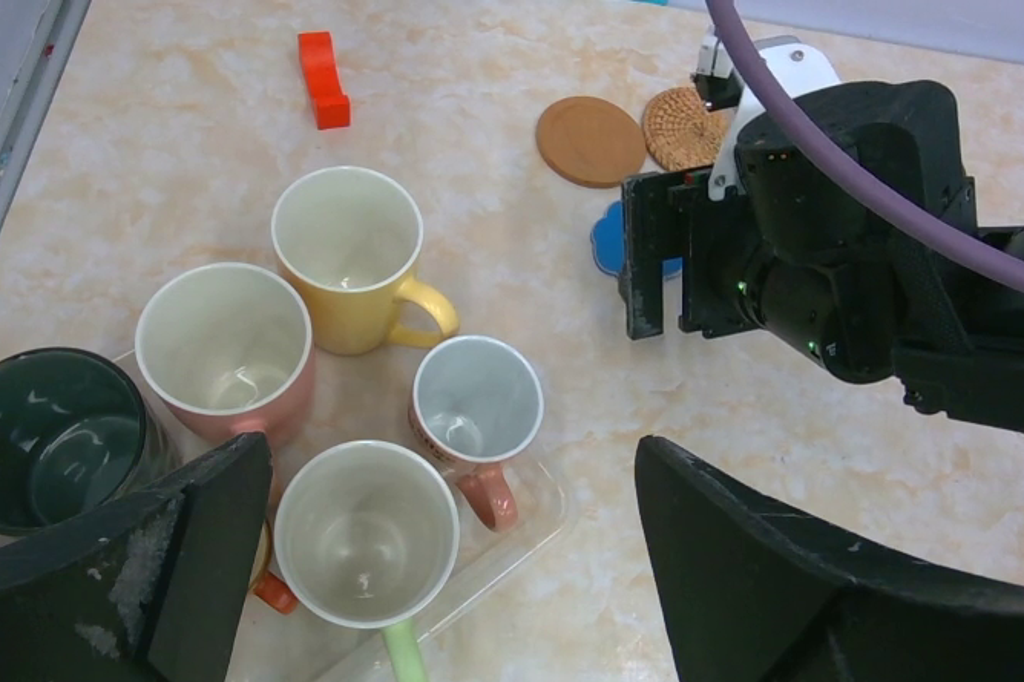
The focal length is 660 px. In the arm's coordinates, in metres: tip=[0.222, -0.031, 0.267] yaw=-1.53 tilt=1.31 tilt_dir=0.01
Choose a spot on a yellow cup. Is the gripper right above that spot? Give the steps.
Yellow cup: at (344, 221)
Where the gripper would land: (389, 590)
Error right in the picture ≈ -0.039 m
Error up in the picture ≈ 0.202 m
Picture right, in the arm's axes = (cos(yaw), sin(yaw)) = (cos(-1.53), sin(-1.53)) = (0.041, -0.999)
Picture up, in the arm's axes = (-sin(yaw), cos(yaw)) = (0.999, 0.041)
Move = error right × picture right + error up × picture up = -0.039 × (0.041, -0.999) + 0.202 × (0.999, 0.041) = (0.200, 0.047) m
Target = tip + move = (0.222, -0.031) + (0.200, 0.047) = (0.422, 0.016) m
Length of the move = √(0.200² + 0.047²) = 0.205 m
Lined up (within 0.02 m)? 0.205 ≥ 0.02, so no
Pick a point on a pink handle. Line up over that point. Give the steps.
Pink handle: at (483, 486)
Where the gripper would land: (389, 590)
Error right in the picture ≈ 0.044 m
Error up in the picture ≈ 0.045 m
Picture right, in the arm's axes = (cos(yaw), sin(yaw)) = (cos(-1.53), sin(-1.53)) = (0.041, -0.999)
Picture up, in the arm's axes = (-sin(yaw), cos(yaw)) = (0.999, 0.041)
Move = error right × picture right + error up × picture up = 0.044 × (0.041, -0.999) + 0.045 × (0.999, 0.041) = (0.047, -0.042) m
Target = tip + move = (0.222, -0.031) + (0.047, -0.042) = (0.269, -0.073) m
Length of the move = √(0.047² + (-0.042)²) = 0.063 m
Lined up before the move (within 0.02 m)? 0.063 ≥ 0.02, so no
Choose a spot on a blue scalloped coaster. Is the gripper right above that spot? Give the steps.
Blue scalloped coaster: at (606, 233)
Where the gripper would land: (389, 590)
Error right in the picture ≈ 0.152 m
Error up in the picture ≈ 0.260 m
Picture right, in the arm's axes = (cos(yaw), sin(yaw)) = (cos(-1.53), sin(-1.53)) = (0.041, -0.999)
Picture up, in the arm's axes = (-sin(yaw), cos(yaw)) = (0.999, 0.041)
Move = error right × picture right + error up × picture up = 0.152 × (0.041, -0.999) + 0.260 × (0.999, 0.041) = (0.266, -0.141) m
Target = tip + move = (0.222, -0.031) + (0.266, -0.141) = (0.488, -0.172) m
Length of the move = √(0.266² + (-0.141)²) = 0.301 m
Lined up (within 0.02 m)? 0.301 ≥ 0.02, so no
